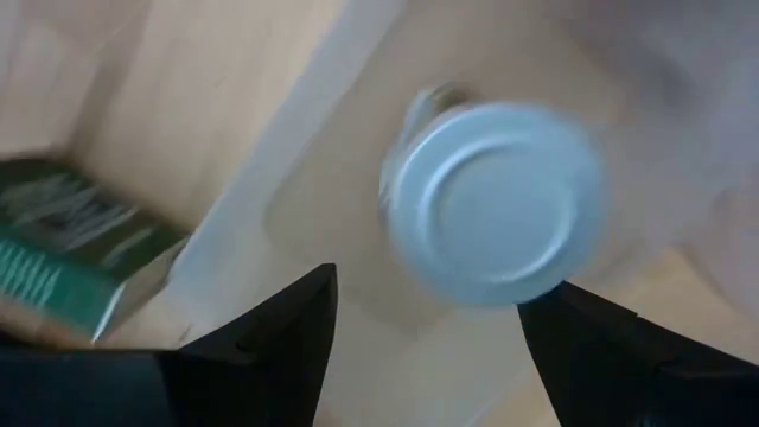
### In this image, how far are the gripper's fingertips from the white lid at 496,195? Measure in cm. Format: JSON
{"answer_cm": 4}

